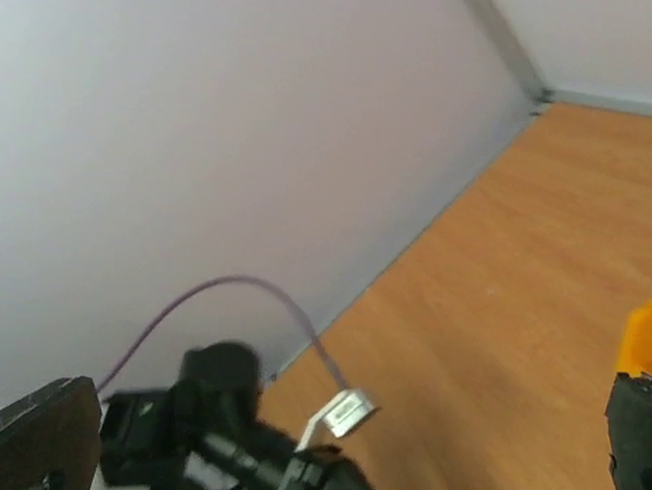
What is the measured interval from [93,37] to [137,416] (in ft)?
1.541

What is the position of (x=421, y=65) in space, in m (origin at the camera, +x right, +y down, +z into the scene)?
(0.153, -0.286, 0.860)

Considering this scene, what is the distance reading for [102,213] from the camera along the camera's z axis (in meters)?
0.779

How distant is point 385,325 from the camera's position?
2.551ft

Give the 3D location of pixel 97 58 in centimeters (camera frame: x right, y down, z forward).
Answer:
(-29.3, -24.0, 70.5)

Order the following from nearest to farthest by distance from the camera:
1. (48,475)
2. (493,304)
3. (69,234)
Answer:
(48,475) → (493,304) → (69,234)

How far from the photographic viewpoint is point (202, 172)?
2.647 ft

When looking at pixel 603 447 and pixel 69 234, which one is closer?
pixel 603 447

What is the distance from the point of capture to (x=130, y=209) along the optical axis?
790 mm

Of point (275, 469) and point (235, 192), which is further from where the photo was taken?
point (235, 192)

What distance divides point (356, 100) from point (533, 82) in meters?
0.319

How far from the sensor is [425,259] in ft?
2.665

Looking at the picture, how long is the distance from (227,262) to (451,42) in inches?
19.61

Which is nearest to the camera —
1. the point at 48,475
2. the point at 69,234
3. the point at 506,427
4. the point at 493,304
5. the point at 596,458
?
the point at 48,475

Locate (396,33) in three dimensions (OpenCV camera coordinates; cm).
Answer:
(10.8, -32.6, 82.9)

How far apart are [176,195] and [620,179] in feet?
1.949

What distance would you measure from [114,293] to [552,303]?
601 mm

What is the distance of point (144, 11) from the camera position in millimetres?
704

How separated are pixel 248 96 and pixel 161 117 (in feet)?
0.409

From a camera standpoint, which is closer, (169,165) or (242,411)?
(242,411)

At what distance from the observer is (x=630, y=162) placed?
2.184 feet

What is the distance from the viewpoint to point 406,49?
84.3cm

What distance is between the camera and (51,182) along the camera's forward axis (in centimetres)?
74.3
